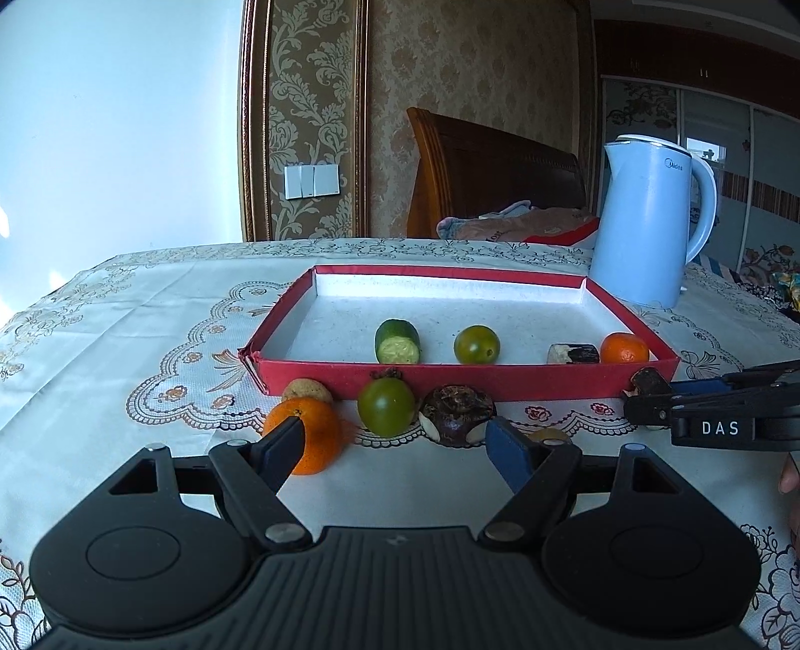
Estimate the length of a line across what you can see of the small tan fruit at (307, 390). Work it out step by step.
Physical size ≈ 2.7 cm
Edges: (284, 389), (329, 391)
Size in pixels = √((329 - 284)² + (391 - 389)²) = 45 px
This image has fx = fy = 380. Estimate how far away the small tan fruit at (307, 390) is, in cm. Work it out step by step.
Distance from the camera = focal length · physical size / size in pixels = 380 · 2.7 / 45 = 22.8 cm
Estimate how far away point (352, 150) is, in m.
1.02
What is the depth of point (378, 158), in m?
1.16
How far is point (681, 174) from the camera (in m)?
0.36
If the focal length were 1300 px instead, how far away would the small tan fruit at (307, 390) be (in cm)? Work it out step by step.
Distance from the camera = focal length · physical size / size in pixels = 1300 · 2.7 / 45 = 78.0 cm
